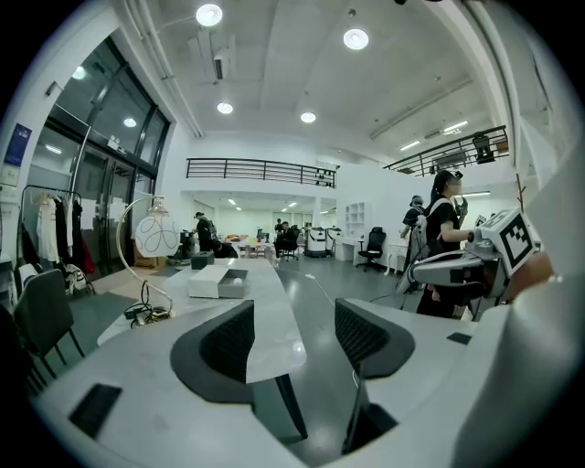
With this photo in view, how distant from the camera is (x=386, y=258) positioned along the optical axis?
3.139 m

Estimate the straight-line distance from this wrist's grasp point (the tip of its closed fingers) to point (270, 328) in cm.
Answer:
37.2

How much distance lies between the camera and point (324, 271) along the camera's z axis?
3.252 m

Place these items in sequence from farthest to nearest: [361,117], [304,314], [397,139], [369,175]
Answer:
1. [397,139]
2. [361,117]
3. [369,175]
4. [304,314]

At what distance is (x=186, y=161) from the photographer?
12.767ft

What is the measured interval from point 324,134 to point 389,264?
5.652 meters

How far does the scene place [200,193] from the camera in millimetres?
4517

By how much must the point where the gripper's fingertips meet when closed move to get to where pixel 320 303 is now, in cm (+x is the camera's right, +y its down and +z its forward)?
(34.2, 92.3, 169.8)

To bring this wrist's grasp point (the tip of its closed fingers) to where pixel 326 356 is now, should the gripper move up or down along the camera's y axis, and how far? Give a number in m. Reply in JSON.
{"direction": "down", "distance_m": 0.960}

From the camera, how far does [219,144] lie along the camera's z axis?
4385 millimetres

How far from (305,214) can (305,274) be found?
528.9cm

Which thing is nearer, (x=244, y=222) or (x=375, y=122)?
(x=375, y=122)

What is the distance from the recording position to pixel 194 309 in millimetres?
414

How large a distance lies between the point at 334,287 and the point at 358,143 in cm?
669.7

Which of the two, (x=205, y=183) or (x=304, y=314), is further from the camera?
(x=205, y=183)

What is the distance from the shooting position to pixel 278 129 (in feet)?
15.518

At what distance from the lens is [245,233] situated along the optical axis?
25.932 ft

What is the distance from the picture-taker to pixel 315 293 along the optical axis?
207.6 cm

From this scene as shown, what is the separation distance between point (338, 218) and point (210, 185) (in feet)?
15.957

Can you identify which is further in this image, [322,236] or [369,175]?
[322,236]

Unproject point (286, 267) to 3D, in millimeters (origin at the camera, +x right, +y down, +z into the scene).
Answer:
(-230, 876, 3521)

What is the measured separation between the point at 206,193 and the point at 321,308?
5.318 meters

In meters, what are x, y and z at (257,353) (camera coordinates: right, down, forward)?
(-0.095, 0.300, 0.276)

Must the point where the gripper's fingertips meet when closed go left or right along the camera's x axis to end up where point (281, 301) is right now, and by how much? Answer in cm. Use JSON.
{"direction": "left", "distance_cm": 6.6}

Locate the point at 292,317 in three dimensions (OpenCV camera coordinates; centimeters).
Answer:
(-0.9, 29.6, 44.3)

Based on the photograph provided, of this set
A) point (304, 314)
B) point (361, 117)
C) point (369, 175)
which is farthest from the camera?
point (361, 117)

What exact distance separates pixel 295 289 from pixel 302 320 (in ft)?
2.785
